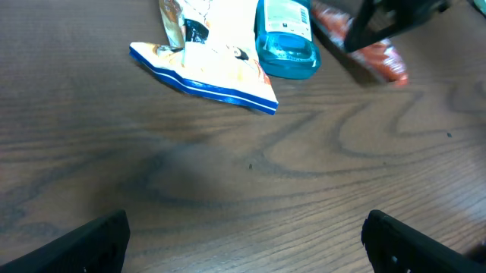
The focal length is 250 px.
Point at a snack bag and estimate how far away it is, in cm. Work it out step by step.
Pixel: (213, 69)
Edges: (134, 57), (257, 57)
Span in pixels = 257 - 134 = 123 px
True span ≈ 11.7 cm
Distance from the camera = focal length * true span / span in pixels = 250 * 11.7 / 123 = 23.8 cm
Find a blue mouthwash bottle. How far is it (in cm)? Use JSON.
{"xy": [289, 55], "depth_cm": 26.5}
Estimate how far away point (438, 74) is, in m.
0.395
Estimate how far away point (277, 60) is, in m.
0.263
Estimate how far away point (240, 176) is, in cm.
23.1
